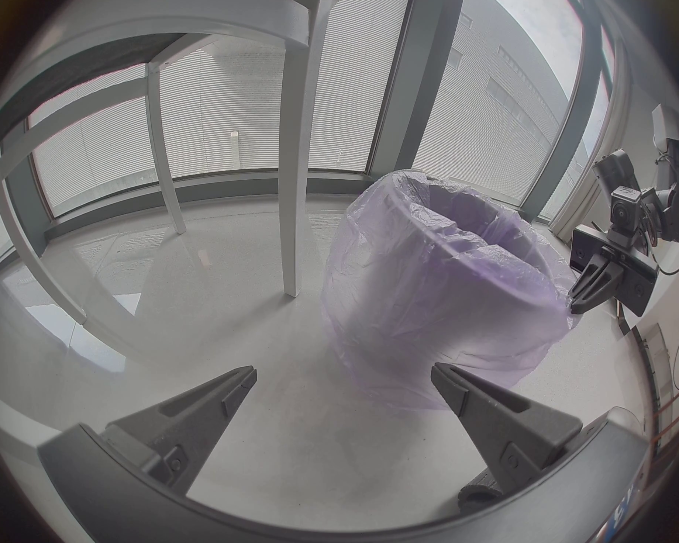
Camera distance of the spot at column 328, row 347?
roughly 299 mm
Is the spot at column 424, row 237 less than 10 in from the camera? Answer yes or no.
yes
